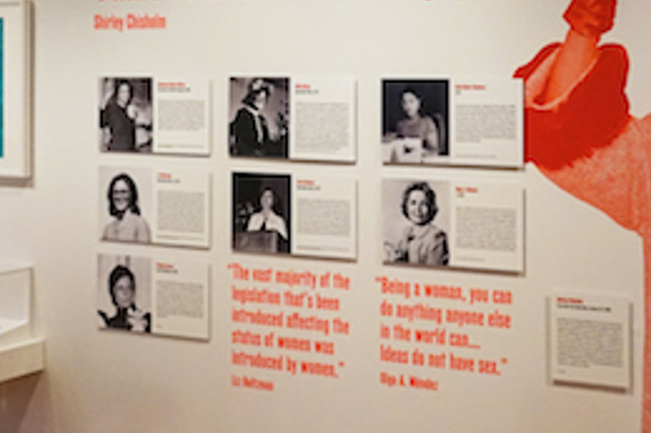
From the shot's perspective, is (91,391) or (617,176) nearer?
(617,176)

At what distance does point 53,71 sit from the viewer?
16.8 ft

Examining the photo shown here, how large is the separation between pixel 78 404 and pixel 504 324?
1.76 meters

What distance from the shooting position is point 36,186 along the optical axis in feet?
17.0

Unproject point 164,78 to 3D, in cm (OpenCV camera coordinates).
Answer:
(-58, -49, 484)

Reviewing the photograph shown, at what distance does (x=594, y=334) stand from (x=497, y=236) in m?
0.42

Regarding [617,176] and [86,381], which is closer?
[617,176]

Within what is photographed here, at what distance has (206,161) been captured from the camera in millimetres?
4773

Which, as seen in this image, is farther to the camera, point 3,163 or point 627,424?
point 3,163

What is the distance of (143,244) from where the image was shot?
16.2 ft

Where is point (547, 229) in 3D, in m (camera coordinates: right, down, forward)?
(0.67, 0.04, 4.17)

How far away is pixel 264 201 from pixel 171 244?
436 mm

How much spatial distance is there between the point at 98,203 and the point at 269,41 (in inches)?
37.0

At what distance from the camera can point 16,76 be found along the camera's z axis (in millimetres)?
5152

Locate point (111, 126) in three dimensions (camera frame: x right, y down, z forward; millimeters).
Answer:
(-786, -331, 4978)

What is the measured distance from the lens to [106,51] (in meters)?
4.98

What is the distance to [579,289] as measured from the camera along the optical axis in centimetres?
413

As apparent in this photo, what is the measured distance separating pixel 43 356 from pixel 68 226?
518 millimetres

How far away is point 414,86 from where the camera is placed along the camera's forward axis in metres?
4.35

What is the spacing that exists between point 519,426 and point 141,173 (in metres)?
1.64

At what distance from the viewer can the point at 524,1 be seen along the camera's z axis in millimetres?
4154
